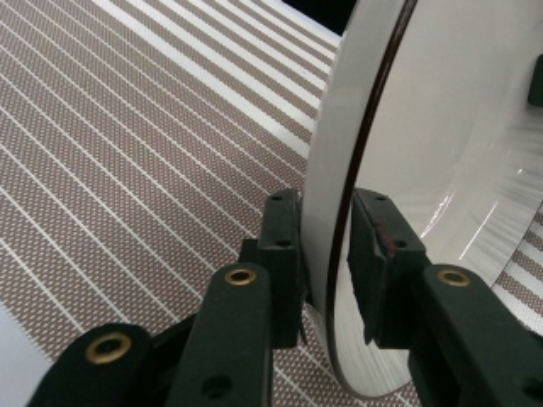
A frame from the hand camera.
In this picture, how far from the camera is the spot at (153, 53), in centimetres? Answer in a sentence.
Measured from the camera, the spot at (153, 53) is 25 centimetres away.
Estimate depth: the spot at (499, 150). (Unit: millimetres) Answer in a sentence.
The estimated depth of the spot at (499, 150) from the camera is 188 millimetres.
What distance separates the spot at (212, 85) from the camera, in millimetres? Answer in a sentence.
Looking through the camera, the spot at (212, 85) is about 238 millimetres away.
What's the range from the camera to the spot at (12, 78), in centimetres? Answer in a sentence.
From the viewpoint of this photo, the spot at (12, 78) is 21 centimetres away.
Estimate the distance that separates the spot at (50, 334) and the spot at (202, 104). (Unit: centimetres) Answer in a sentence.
The distance from the spot at (50, 334) to the spot at (202, 104) is 15 centimetres.
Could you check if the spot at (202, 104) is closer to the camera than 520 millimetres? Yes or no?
Yes
